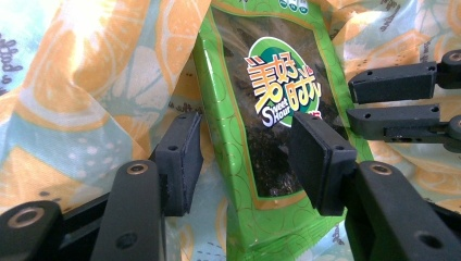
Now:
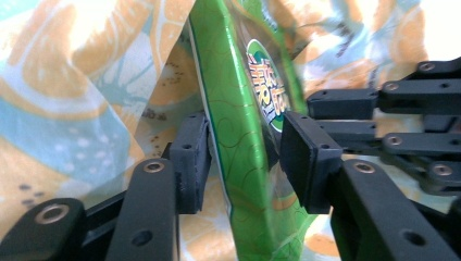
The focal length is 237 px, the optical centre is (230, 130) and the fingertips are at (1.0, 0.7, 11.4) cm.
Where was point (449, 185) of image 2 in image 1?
out of view
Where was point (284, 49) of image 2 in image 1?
[320, 29]
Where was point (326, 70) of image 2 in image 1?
[369, 47]
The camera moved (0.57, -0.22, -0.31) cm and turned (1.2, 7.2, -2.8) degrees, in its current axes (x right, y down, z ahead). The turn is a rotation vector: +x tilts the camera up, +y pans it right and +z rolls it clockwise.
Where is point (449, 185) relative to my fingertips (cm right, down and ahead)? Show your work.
Match in image 1: out of view, so can't triangulate
Estimated depth ≈ 10.8 cm
Right of the camera = (x − centre x) × depth / focal length = (449 − 230) × 10.8 / 237 = 10.0 cm
Down from the camera = (y − centre y) × depth / focal length = (185 − 130) × 10.8 / 237 = 2.5 cm
Offset = (right, down, depth) − fingertips = (10.0, 2.5, 10.8) − (1.0, 0.7, 11.4) = (9.0, 1.8, -0.6) cm
Between the fingers? no
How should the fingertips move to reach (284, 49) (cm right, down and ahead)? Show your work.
Match in image 1: (320, 29)
Lens distortion: small
With the camera's turn undone = (320, 29) rotated by (-1.2, -7.2, 2.8) degrees = (291, 42)
Shift in x = 291 − 284 = 7 px, too small to triangulate
Estimated depth ≈ 16.1 cm
Right of the camera = (x − centre x) × depth / focal length = (284 − 230) × 16.1 / 237 = 3.7 cm
Down from the camera = (y − centre y) × depth / focal length = (49 − 130) × 16.1 / 237 = -5.5 cm
Offset = (right, down, depth) − fingertips = (3.7, -5.5, 16.1) − (1.0, 0.7, 11.4) = (2.7, -6.2, 4.7) cm
Between the fingers? no
